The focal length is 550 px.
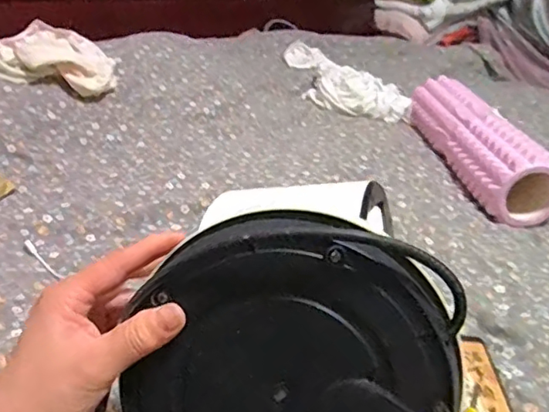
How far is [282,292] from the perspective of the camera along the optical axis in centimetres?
31.5

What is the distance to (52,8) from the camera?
4.356 ft

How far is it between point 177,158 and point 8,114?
10.86 inches

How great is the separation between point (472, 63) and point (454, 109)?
727 mm

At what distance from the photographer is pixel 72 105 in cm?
95.0

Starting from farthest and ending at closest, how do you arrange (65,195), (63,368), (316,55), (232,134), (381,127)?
(316,55) → (381,127) → (232,134) → (65,195) → (63,368)

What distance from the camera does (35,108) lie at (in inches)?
35.25

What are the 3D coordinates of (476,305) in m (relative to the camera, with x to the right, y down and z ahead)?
(0.234, 0.116, 0.657)

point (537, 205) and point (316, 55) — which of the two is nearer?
point (537, 205)

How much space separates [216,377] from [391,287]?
0.374 feet

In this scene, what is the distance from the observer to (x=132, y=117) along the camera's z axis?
98.4cm

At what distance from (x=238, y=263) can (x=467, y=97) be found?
924mm

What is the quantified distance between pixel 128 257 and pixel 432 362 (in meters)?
0.182

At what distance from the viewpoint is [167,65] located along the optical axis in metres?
1.116

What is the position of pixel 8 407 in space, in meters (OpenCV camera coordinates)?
(-0.141, 0.107, 0.290)

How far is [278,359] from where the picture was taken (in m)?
0.321

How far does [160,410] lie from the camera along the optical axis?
329 millimetres

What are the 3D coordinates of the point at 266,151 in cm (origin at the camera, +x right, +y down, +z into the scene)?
(-1.4, -9.9, 101.1)

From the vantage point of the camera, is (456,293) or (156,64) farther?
(156,64)

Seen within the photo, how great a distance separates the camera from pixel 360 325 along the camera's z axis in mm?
312

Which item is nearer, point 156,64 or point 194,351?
point 194,351

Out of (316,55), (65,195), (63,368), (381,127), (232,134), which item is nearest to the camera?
(63,368)

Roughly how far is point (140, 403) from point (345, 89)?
102.7 cm
